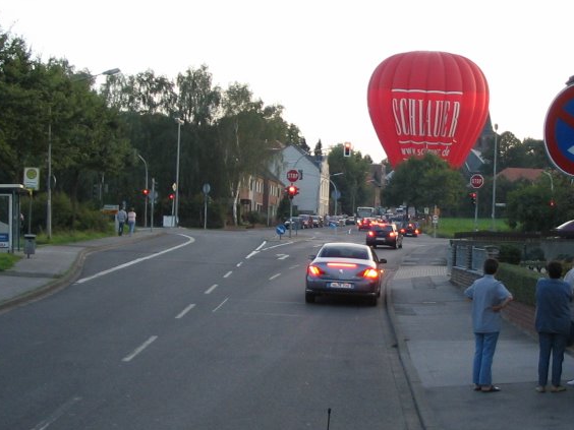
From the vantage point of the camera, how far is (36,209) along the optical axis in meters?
48.3

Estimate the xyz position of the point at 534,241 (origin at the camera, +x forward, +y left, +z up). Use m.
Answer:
(40.35, -10.25, -1.10)

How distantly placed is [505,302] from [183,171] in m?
69.6

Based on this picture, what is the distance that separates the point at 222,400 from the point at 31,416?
2215mm

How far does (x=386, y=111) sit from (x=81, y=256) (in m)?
12.3

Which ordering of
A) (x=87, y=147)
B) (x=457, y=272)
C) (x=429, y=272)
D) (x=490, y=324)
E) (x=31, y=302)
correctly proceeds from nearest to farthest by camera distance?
(x=490, y=324) < (x=31, y=302) < (x=457, y=272) < (x=429, y=272) < (x=87, y=147)

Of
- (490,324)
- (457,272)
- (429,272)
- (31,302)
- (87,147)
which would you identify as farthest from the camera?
(87,147)

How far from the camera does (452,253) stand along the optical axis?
32132 millimetres

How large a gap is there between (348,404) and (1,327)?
340 inches

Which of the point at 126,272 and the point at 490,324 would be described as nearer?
the point at 490,324

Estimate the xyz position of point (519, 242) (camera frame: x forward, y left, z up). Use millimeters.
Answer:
(39852, -9483, -1122)

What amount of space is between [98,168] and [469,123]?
67.0 ft

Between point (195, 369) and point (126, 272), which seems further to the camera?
point (126, 272)

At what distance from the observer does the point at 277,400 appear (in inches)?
462

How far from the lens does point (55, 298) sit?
913 inches

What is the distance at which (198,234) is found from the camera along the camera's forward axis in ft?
179

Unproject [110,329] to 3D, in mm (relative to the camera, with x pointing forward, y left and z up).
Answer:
(17978, 3120, -2045)

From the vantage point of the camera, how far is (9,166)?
1609 inches

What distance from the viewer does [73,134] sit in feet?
133

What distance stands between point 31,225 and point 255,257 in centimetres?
1329

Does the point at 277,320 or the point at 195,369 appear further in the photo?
the point at 277,320

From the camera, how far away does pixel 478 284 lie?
12.2 metres

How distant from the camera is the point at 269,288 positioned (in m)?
26.7
